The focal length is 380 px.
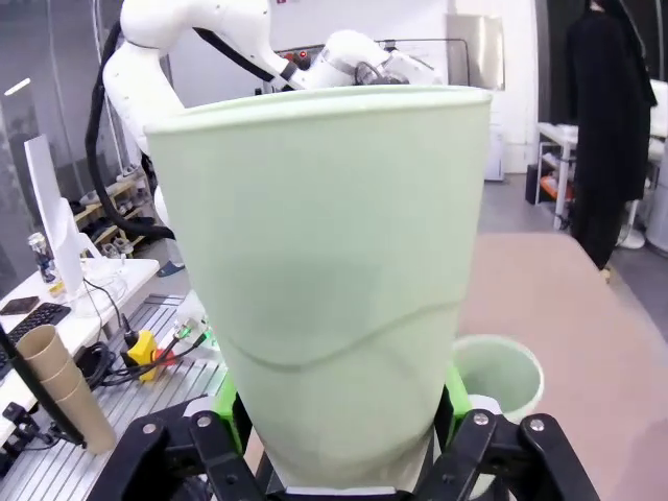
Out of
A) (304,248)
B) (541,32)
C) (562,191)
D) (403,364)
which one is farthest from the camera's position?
(541,32)

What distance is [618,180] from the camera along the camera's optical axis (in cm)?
156.6

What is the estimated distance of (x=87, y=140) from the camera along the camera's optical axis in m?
0.60

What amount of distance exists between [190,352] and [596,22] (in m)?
2.24

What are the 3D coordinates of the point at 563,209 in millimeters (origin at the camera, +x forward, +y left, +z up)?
(2539, -1719, 394)

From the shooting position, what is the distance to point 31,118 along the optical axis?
2.02 m

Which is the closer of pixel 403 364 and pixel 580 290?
pixel 403 364

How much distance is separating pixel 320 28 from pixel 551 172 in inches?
103.75

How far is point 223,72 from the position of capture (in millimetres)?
3599

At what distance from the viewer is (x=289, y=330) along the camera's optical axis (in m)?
0.07

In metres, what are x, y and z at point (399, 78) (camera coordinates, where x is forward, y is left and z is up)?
(0.621, -0.108, 0.326)

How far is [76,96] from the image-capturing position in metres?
2.45

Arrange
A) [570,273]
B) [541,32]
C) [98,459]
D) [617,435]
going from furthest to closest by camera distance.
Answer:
[541,32] > [570,273] > [98,459] > [617,435]

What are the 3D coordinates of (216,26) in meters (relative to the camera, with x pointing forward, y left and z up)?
(0.574, 0.222, 0.426)

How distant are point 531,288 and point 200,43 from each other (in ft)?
13.66

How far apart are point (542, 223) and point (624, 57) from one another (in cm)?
160.3

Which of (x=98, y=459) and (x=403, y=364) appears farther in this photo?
(x=98, y=459)

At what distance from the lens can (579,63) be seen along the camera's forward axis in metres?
1.57

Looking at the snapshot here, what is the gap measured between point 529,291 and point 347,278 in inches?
25.25

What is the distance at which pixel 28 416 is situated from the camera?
1.719 feet

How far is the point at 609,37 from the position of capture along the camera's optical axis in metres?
1.30

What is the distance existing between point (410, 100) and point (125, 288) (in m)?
1.04

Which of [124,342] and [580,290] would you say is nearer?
[580,290]
